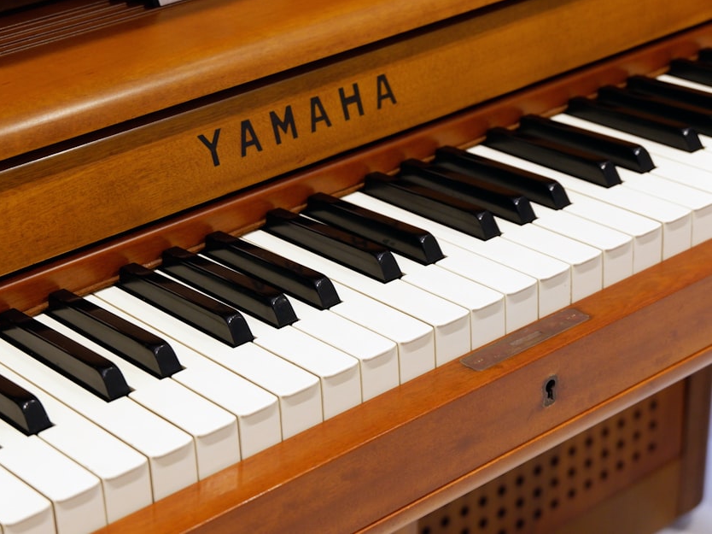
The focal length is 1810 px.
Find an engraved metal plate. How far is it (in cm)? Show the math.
Location: (523, 339)
Opposite edges: (463, 365), (581, 312)
Apparent size = √((581 − 463)² + (365 − 312)²) = 129 px
Actual size ≈ 6.7 cm
Depth = focal length × actual size / apparent size = 1810 × 6.7 / 129 = 94.0 cm
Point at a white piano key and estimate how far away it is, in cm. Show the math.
Location: (237, 360)
Opposite edges: (104, 289), (323, 412)
Apparent size = √((323 − 104)² + (412 − 289)²) = 251 px
Actual size ≈ 12.2 cm
Depth = focal length × actual size / apparent size = 1810 × 12.2 / 251 = 88.0 cm
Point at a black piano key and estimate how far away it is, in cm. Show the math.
Location: (376, 228)
Opposite edges: (307, 201), (442, 255)
Apparent size = √((442 − 307)² + (255 − 201)²) = 145 px
Actual size ≈ 8.0 cm
Depth = focal length × actual size / apparent size = 1810 × 8.0 / 145 = 99.9 cm
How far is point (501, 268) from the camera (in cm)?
95.5
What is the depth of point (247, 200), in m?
1.021
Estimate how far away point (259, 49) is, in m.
0.999
